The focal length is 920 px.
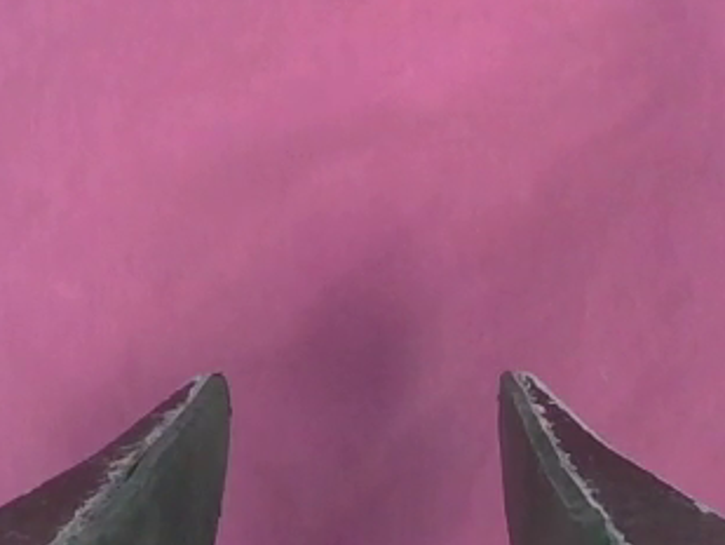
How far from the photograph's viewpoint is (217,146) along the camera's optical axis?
0.175m

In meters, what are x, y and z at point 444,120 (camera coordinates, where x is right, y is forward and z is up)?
(0.016, 0.179, 0.030)

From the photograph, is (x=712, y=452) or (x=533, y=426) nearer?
(x=533, y=426)

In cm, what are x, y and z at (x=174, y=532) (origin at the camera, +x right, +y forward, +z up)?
(-2.2, 11.1, -3.1)

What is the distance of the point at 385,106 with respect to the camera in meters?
0.177

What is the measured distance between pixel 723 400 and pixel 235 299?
11.8cm

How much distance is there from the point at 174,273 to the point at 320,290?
28mm

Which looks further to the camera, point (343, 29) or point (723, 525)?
point (343, 29)

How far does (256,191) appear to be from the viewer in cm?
17.6

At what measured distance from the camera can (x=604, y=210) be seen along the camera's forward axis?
0.642ft

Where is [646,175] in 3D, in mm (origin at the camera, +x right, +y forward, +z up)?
(62, 196, 21)

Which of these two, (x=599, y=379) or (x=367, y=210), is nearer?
(x=367, y=210)

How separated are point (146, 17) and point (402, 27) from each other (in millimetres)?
49

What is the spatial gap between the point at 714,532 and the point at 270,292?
110 millimetres

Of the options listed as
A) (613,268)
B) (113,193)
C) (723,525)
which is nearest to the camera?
(723,525)

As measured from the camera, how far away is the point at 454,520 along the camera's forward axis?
196 millimetres

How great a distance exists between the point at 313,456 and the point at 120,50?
88 mm

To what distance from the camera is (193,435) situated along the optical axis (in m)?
0.123

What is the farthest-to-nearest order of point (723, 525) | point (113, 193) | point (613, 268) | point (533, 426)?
point (613, 268), point (113, 193), point (533, 426), point (723, 525)

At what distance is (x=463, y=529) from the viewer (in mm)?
196

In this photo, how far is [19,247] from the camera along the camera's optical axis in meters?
0.176

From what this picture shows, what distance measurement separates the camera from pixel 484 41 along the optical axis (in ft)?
0.583

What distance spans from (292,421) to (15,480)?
5.4 cm
